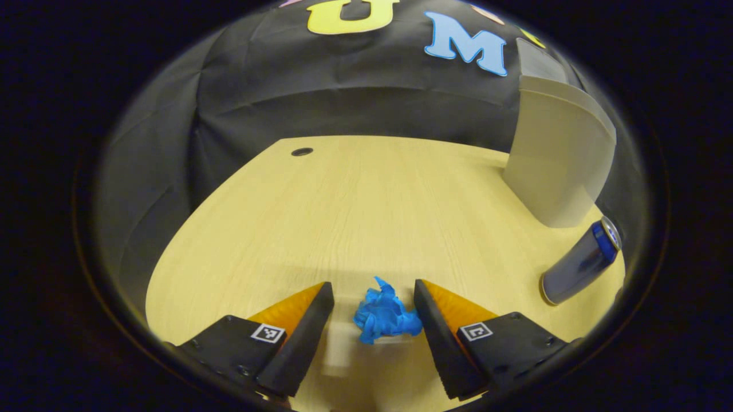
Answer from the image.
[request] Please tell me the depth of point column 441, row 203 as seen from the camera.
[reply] 27.2 cm
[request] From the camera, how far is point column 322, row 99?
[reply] 50.9 cm
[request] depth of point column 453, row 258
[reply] 19.0 cm
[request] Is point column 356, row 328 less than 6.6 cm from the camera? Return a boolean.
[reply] false
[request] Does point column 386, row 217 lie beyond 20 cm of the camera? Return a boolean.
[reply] true
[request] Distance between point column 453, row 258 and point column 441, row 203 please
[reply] 11.3 cm
